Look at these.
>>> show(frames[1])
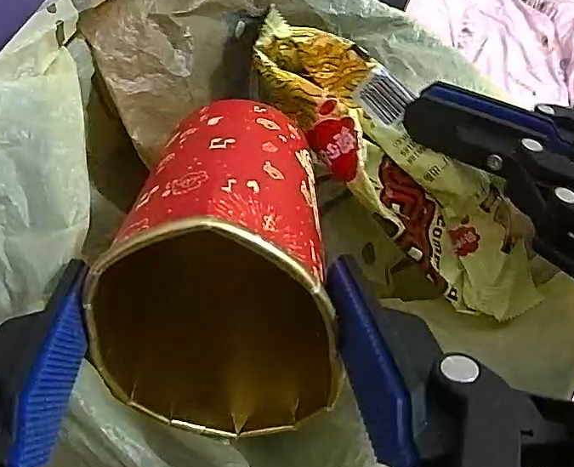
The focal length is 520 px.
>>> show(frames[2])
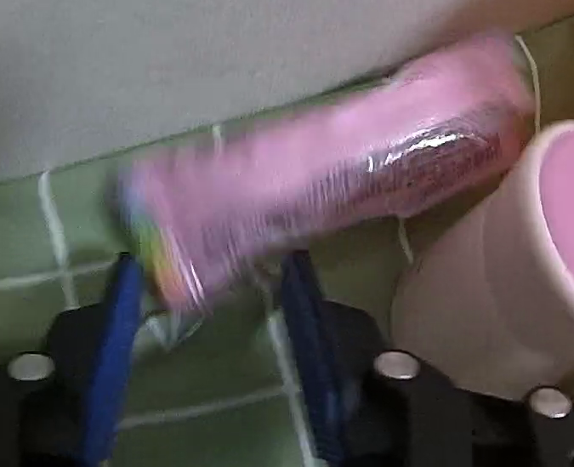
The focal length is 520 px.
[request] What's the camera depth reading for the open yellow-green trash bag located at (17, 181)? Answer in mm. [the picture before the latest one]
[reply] 117 mm
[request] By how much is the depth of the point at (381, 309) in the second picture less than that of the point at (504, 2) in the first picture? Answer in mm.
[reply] 1142 mm
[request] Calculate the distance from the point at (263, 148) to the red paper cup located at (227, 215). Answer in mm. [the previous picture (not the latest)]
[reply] 39 mm
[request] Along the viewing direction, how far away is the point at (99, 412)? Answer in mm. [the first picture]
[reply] 116 mm
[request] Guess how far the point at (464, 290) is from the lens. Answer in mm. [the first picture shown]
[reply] 183 mm
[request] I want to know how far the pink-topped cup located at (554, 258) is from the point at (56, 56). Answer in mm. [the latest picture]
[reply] 93 mm
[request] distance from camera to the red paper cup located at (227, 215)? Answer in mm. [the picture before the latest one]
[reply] 106 mm
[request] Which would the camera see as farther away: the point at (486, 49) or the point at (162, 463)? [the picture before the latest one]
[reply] the point at (486, 49)
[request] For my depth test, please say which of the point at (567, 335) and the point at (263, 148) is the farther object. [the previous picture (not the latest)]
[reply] the point at (567, 335)
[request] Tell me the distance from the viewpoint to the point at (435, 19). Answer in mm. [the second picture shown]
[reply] 113 mm
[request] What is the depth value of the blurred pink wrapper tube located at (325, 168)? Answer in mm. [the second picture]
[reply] 114 mm
